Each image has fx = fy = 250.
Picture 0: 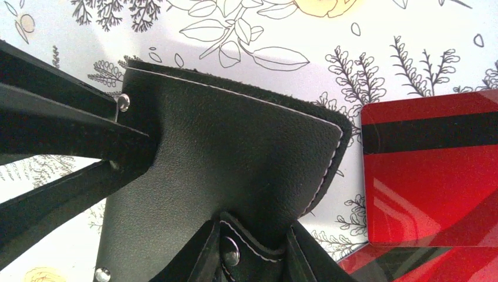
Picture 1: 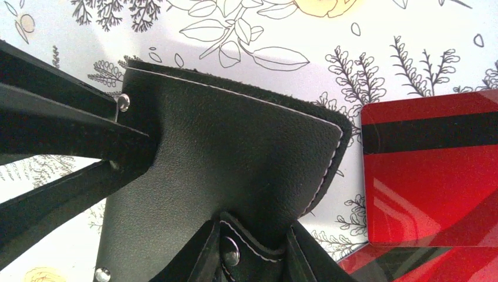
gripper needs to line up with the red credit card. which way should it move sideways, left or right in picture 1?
Right.

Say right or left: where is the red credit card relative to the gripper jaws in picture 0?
Right.

